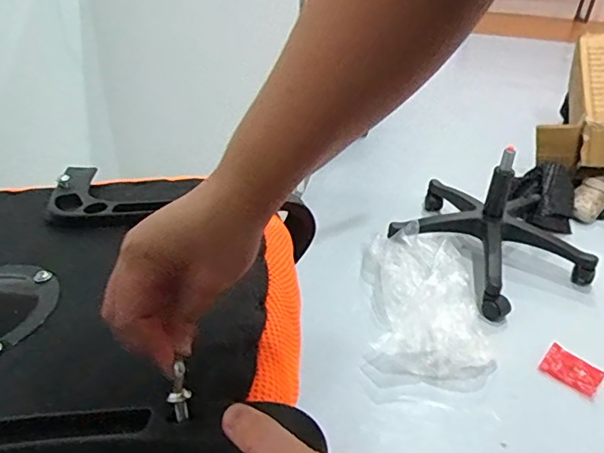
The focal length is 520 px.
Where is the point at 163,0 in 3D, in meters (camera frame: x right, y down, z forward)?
(-0.334, -0.546, 1.259)

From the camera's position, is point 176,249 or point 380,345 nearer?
point 176,249

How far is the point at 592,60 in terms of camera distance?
165.6cm

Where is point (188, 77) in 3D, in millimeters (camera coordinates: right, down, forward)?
(-318, -419, 1462)

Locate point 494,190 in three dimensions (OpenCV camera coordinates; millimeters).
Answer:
(474, -87, 1259)

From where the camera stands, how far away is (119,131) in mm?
1358

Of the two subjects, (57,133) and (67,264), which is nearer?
(67,264)

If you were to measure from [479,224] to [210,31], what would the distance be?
89.8cm

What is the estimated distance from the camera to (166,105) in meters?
1.44

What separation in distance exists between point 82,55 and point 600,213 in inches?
56.67

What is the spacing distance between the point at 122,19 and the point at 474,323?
1039mm

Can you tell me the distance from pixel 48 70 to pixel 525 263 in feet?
3.97

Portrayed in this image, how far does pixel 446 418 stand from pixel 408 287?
10.72 inches

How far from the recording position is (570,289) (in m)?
1.22

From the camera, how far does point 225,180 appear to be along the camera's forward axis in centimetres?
29.9

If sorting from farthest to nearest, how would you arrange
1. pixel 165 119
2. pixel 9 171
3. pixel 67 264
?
pixel 165 119 → pixel 9 171 → pixel 67 264

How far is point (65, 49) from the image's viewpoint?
3.813 ft

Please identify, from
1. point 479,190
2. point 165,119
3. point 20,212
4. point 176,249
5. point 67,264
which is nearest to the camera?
point 176,249

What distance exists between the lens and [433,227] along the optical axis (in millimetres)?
1275

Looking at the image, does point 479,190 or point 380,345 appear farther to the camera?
point 479,190

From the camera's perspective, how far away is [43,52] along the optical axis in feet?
3.58

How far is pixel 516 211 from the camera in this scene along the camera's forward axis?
1379mm

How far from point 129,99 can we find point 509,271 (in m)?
1.06
